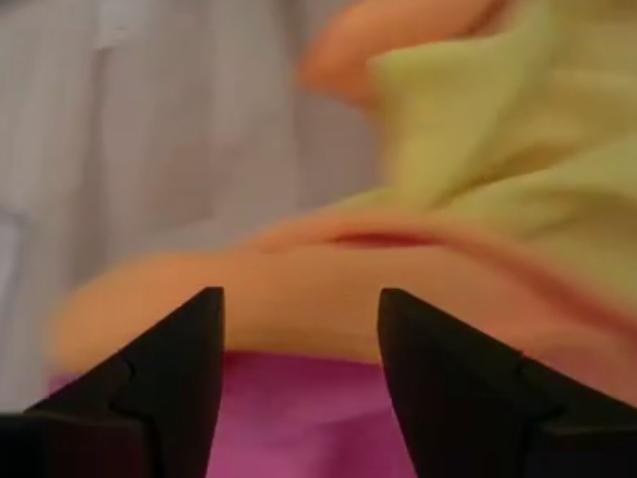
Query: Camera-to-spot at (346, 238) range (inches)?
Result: 6.7
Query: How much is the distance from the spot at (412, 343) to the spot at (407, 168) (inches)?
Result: 4.5
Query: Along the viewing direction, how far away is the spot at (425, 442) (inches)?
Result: 3.5
